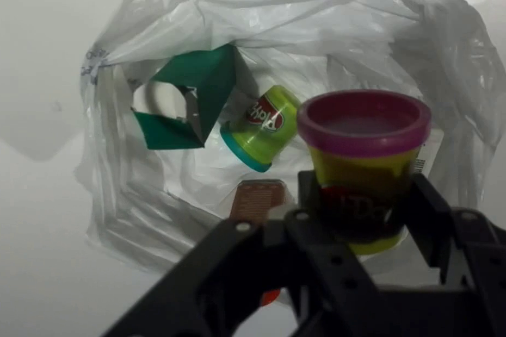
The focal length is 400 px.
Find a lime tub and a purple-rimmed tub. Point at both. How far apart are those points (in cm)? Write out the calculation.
Lime tub: at (267, 124), depth ~ 29.6 cm
Purple-rimmed tub: at (367, 169), depth ~ 13.3 cm
Gap across the image ~ 4.8 cm
Depth gap = 29.6 - 13.3 = 16.3 cm
Distance = sqrt(gap across the image**2 + depth gap**2) = sqrt(4.8**2 + 16.3**2) = 17.0 cm
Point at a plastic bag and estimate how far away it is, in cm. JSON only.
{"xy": [260, 5], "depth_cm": 25.4}
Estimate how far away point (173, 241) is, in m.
0.325
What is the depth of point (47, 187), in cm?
38.2
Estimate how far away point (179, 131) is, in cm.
21.6
